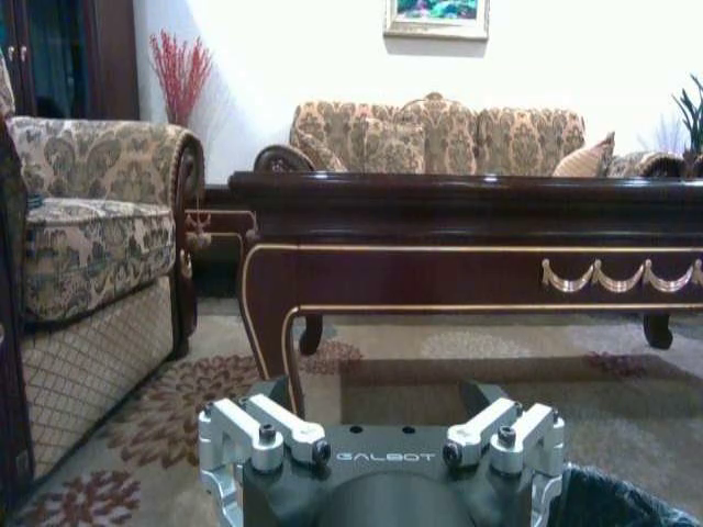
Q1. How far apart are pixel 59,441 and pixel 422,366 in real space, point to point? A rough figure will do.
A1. 1.0 m

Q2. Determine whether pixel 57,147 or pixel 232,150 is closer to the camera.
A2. pixel 57,147

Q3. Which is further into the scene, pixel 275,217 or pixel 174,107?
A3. pixel 174,107

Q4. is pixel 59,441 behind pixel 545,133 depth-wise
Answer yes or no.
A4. no

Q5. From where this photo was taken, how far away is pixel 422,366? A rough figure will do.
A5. 1.3 m

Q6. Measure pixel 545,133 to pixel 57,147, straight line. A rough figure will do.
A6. 2.6 m

